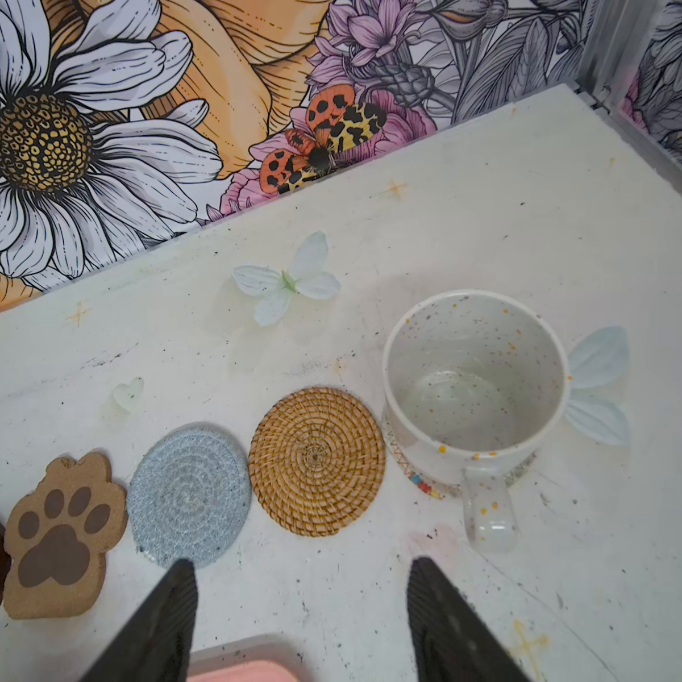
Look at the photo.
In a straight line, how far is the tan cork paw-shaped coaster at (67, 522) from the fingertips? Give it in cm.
about 31.0 cm
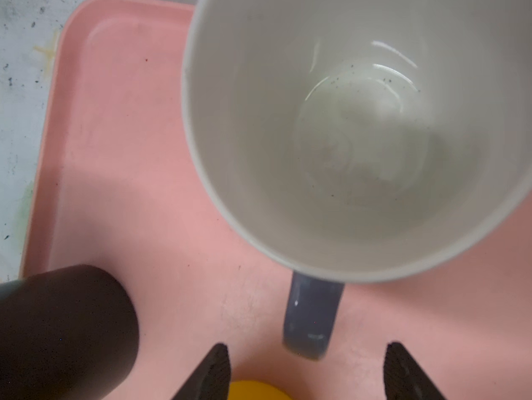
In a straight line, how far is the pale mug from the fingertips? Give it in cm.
about 11.6 cm
